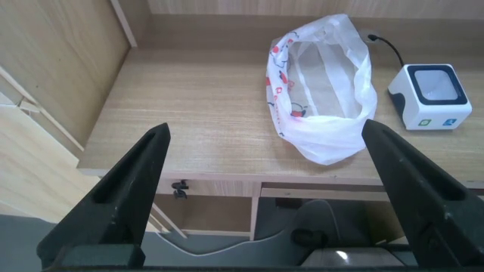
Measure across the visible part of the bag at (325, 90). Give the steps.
Physical span ≈ 20.6 cm
Opposite edges: (268, 100), (371, 82)
Span in the image = √((371 - 268)² + (100 - 82)²) = 105 px
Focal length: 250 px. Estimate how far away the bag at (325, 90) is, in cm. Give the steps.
Depth = focal length × physical span / span in the image = 250 × 20.6 / 105 = 49.0 cm
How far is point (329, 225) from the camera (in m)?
1.046
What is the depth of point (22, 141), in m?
0.447
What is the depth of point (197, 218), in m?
0.954
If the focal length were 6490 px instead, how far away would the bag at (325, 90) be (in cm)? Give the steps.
Depth = focal length × physical span / span in the image = 6490 × 20.6 / 105 = 1273.3 cm
